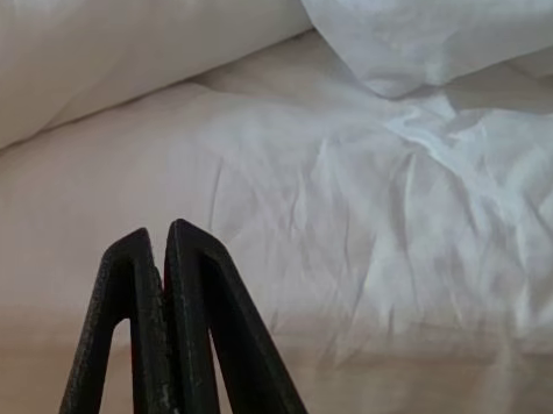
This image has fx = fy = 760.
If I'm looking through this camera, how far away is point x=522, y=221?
46.6 cm

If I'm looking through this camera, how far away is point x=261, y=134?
47.8 cm

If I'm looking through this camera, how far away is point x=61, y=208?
41.5 cm

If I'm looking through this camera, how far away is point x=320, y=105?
52.4 cm

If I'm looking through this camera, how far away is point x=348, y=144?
48.3 cm

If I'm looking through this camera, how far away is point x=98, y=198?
42.3 cm

